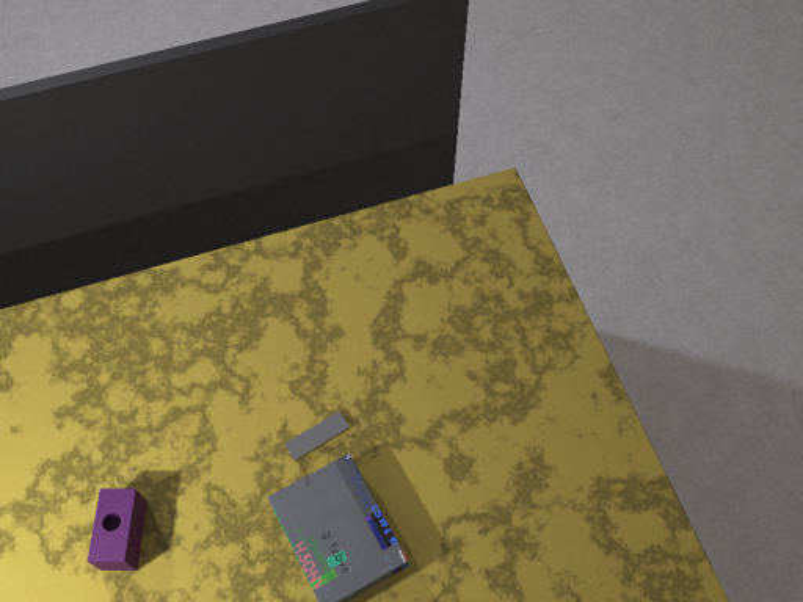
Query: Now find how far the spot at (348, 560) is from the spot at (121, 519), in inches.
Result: 9
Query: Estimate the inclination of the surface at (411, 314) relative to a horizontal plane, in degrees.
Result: 0
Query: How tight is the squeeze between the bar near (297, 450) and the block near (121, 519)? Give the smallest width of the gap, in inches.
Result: 6
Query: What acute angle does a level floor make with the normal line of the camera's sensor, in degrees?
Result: 62
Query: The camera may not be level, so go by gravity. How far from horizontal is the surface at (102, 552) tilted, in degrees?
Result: 2
